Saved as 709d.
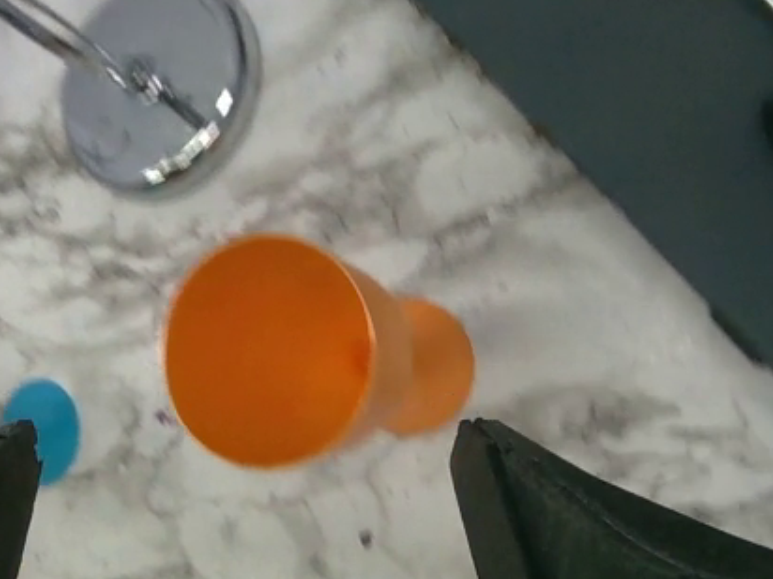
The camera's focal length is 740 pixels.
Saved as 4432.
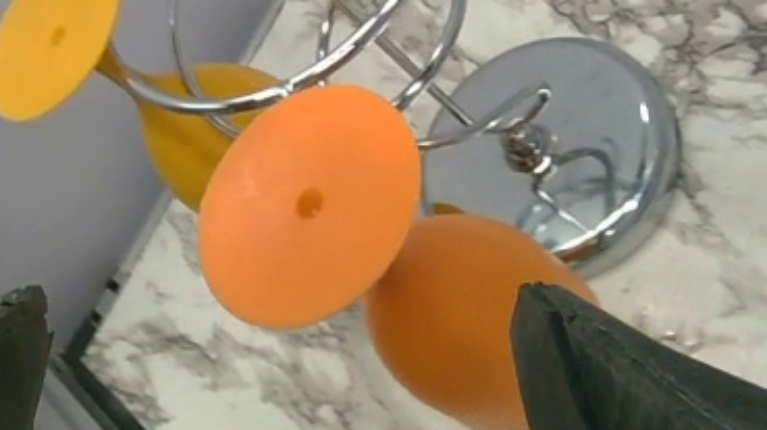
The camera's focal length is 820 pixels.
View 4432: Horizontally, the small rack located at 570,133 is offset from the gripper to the right.
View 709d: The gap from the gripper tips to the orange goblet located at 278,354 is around 167mm.
